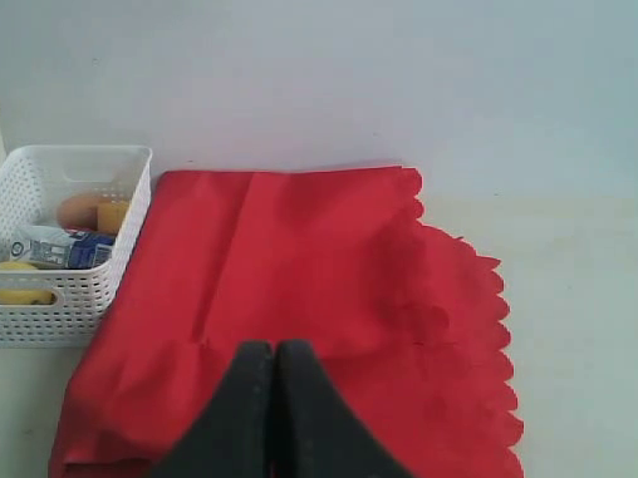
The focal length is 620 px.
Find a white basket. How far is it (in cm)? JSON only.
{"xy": [39, 176], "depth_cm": 67.0}
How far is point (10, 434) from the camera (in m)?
0.46
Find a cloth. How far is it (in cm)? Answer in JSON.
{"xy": [324, 257], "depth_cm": 61.5}
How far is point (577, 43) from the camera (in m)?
0.63
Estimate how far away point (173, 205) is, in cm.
66.2
